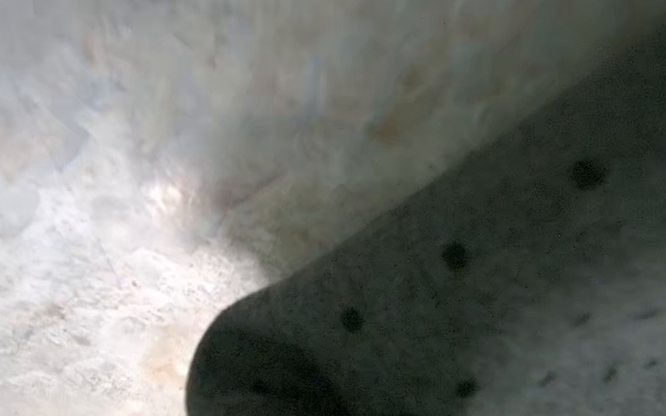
Of the point at x=106, y=279 and the point at x=366, y=55, which sits deeper in the scene? Answer: The point at x=106, y=279
depth of the point at x=62, y=182
Round it. Answer: 0.10 m
What's the straight distance from the point at x=337, y=49 over to the point at x=62, y=182? Round it. Answer: 0.07 m
Range to the point at x=87, y=95? Round it. Answer: 0.09 m
